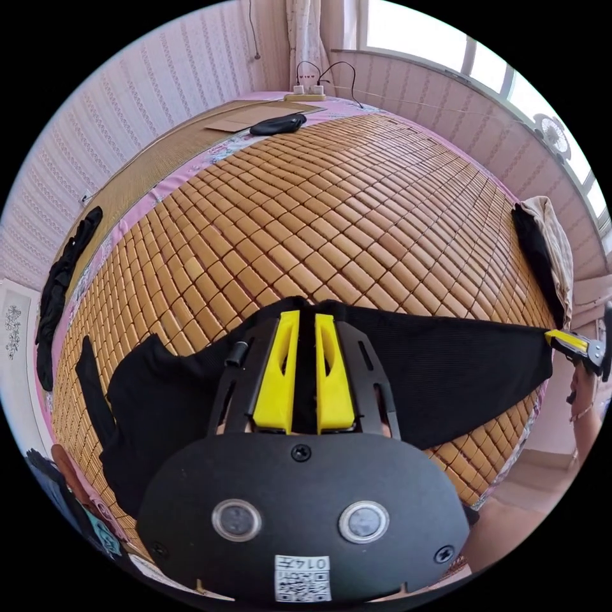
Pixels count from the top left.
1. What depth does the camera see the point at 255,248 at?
22.7 centimetres
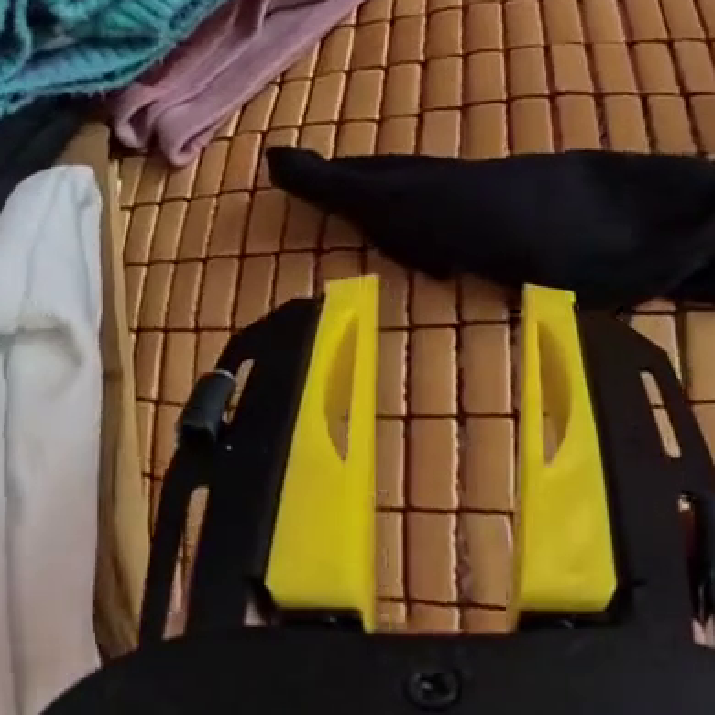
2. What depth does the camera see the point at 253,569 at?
7.0 centimetres
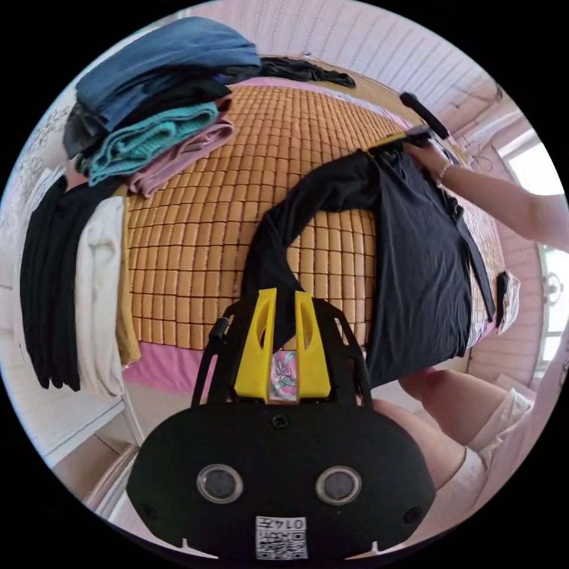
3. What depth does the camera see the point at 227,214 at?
26.0 centimetres
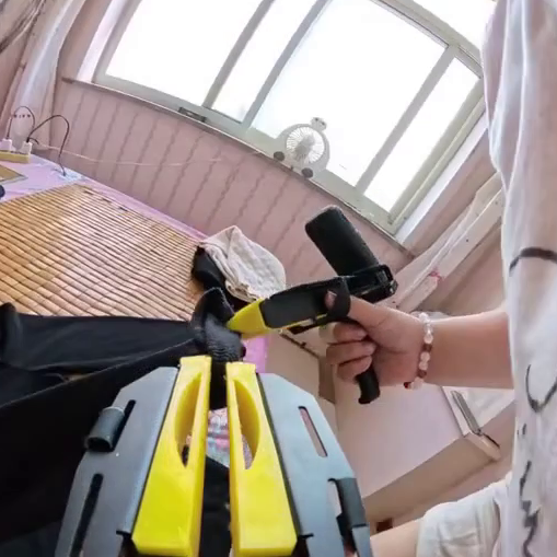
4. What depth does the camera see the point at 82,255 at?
71.4 centimetres
